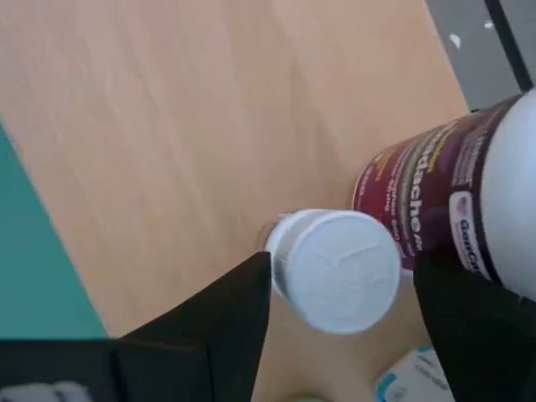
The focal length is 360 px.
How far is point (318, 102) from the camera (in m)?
0.168
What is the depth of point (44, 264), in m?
0.244
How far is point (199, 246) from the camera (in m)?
0.153
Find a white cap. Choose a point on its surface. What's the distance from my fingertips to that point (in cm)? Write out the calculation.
Where the fingertips would meet: pixel (343, 264), depth ≈ 10.9 cm
White cap: pixel (332, 247), depth ≈ 9.3 cm
Ahead = object depth - fingertip depth = 9.3 - 10.9 = -1.6 cm
Right of the fingertips ≈ -0.4 cm
Down from the fingertips ≈ -0.7 cm
Total distance = √(ahead² + right² + down²) = √((-1.6)² + (-0.4)² + (-0.7)²) = 1.8 cm
